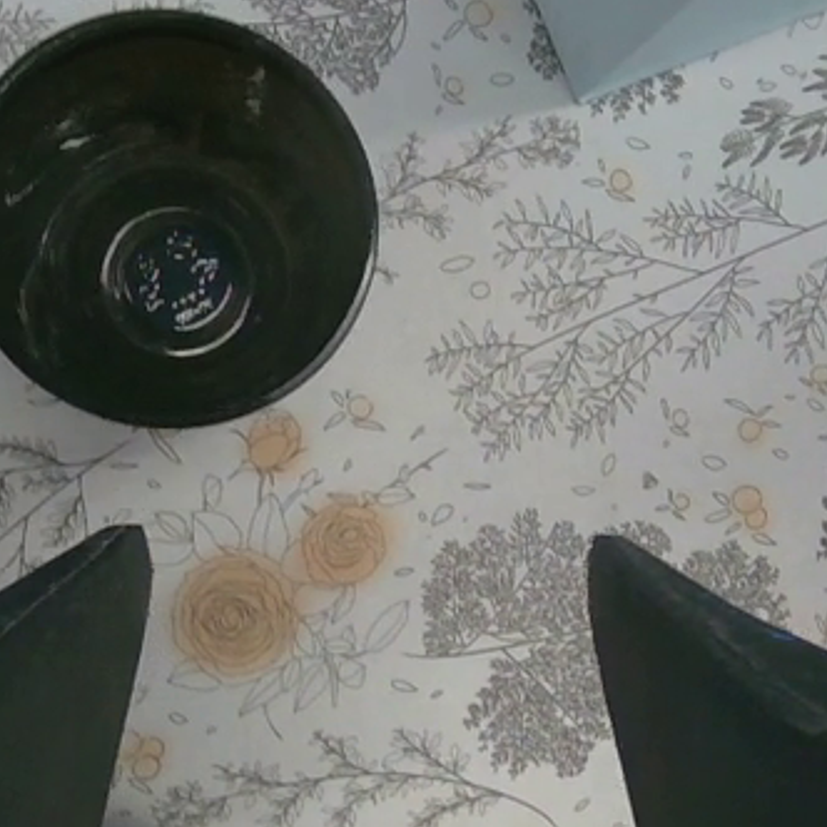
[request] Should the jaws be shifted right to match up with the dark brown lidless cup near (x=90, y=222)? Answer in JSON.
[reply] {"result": false}
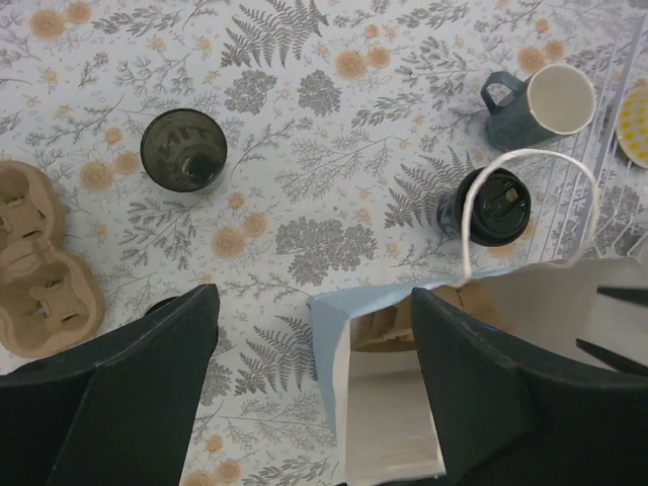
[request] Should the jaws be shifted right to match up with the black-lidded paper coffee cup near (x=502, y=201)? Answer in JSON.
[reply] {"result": true}
